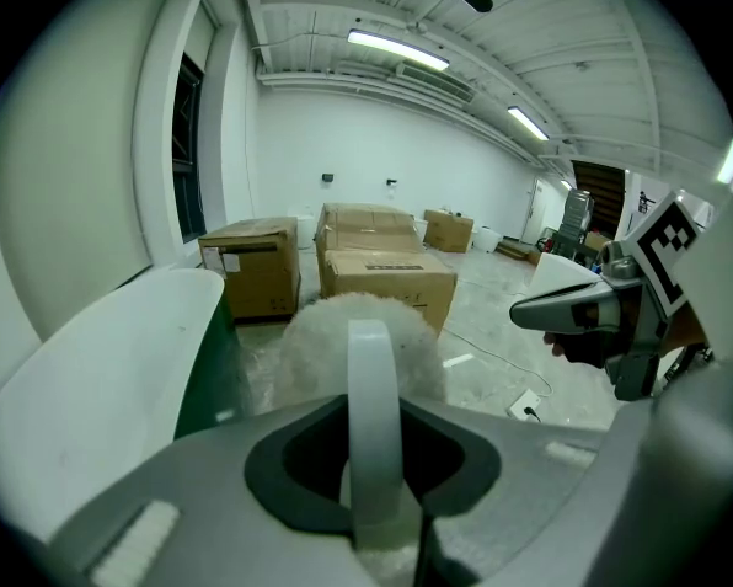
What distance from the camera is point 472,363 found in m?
0.861

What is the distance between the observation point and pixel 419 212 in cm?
324.6

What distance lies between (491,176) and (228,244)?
4.693 m

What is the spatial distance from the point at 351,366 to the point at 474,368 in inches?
39.25

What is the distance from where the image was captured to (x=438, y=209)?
127.26 inches

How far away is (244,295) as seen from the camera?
88.1 cm

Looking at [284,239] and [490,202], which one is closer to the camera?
[284,239]

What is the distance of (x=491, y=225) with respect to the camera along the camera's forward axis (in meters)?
3.843

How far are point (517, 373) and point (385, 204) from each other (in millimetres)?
2978

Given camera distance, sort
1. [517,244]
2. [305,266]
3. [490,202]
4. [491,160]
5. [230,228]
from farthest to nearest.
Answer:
1. [517,244]
2. [490,202]
3. [491,160]
4. [305,266]
5. [230,228]

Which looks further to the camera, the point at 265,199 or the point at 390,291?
the point at 265,199

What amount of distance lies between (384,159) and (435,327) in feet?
9.539

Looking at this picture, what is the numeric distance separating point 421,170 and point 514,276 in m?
2.286

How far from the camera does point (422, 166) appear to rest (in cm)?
283.7

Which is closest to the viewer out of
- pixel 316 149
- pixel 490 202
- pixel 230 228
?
pixel 230 228

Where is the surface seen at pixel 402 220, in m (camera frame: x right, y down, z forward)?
(0.207, -0.418, 1.030)

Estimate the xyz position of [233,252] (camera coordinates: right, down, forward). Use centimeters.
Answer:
(-62.0, -19.7, 75.5)

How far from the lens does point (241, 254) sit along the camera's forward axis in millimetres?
770

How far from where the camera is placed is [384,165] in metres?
2.687

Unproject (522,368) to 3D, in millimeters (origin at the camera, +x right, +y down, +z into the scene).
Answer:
(880, 410, 827)

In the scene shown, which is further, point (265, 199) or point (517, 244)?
point (517, 244)

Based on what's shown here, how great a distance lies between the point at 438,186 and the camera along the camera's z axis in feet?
10.100

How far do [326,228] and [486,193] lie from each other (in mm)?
4161
